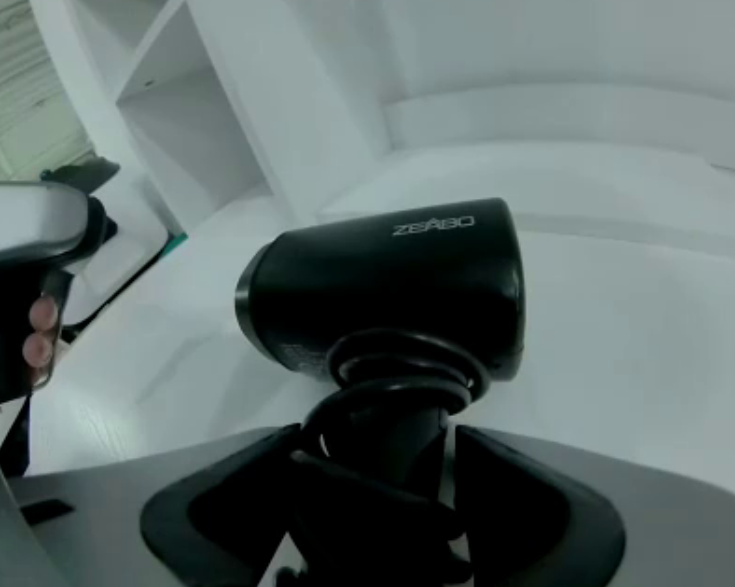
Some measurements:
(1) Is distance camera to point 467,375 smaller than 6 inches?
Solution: Yes
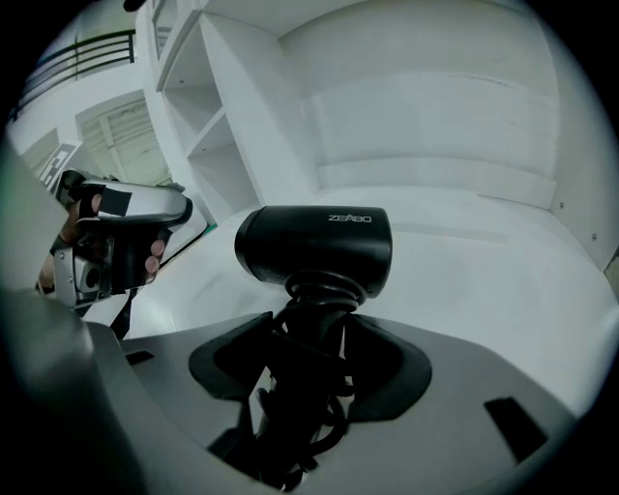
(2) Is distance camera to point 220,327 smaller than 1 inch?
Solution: No
